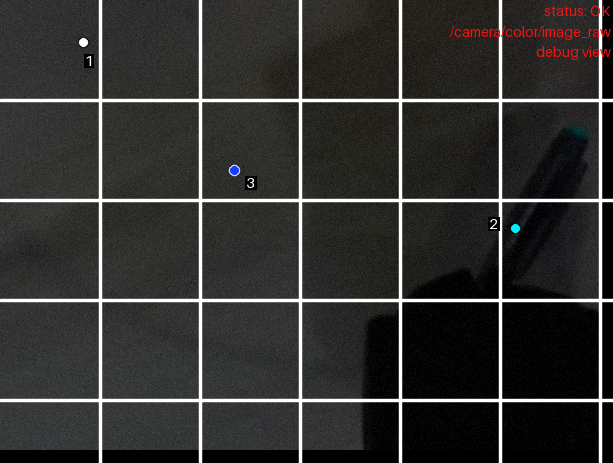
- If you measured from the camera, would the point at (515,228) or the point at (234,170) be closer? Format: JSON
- {"answer": "point at (515,228)"}
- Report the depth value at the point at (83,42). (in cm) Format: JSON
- {"answer_cm": 19.8}
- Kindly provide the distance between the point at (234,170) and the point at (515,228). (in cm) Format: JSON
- {"answer_cm": 10.3}
